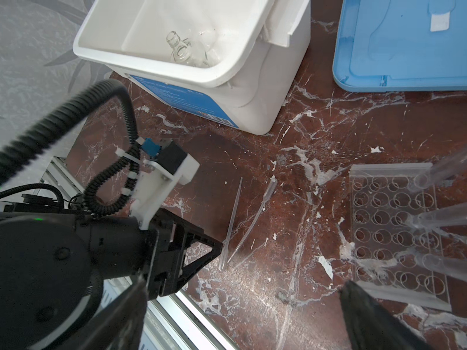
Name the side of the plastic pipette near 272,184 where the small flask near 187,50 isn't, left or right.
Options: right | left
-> right
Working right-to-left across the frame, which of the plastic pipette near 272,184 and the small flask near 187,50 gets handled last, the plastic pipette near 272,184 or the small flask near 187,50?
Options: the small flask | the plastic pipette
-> the small flask
